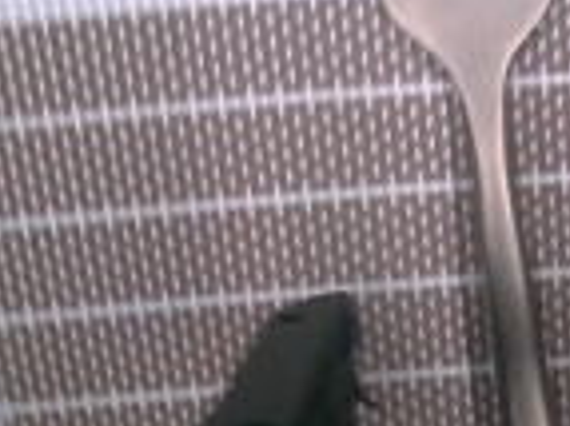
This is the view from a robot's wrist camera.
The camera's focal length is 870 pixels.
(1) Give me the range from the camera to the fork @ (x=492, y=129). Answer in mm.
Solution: It's roughly 110 mm from the lens.
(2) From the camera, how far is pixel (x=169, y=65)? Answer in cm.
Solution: Roughly 11.8 cm.
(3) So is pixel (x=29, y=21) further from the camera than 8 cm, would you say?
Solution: Yes
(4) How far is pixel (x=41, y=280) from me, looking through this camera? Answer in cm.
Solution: About 12.5 cm.
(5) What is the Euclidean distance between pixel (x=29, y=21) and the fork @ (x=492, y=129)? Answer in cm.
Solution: Straight line: 6.0 cm.
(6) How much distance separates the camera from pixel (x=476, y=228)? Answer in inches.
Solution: It's about 4.5 in away.
